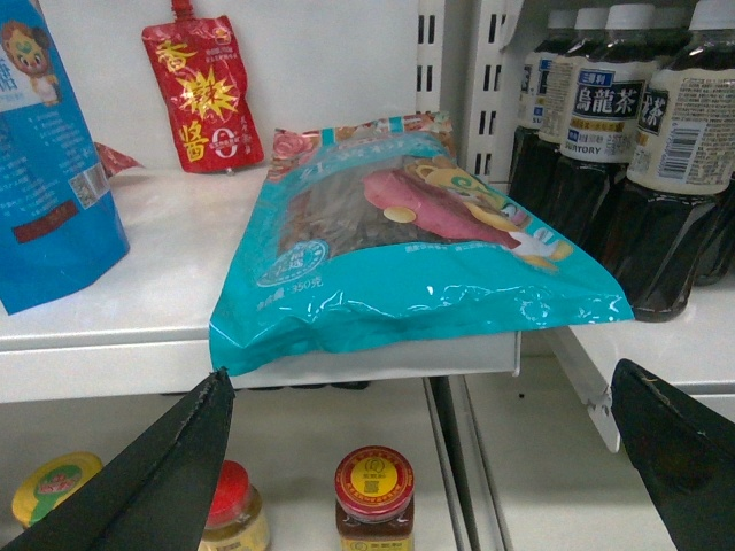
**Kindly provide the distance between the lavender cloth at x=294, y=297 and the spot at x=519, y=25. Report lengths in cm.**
Not in this picture

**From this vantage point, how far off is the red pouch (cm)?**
48.3

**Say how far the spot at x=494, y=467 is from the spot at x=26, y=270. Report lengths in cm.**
49.4

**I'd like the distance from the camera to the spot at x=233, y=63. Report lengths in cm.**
47.9

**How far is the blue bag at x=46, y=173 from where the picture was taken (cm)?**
27.0

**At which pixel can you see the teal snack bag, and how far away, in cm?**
x=402, y=242, 24.8 cm

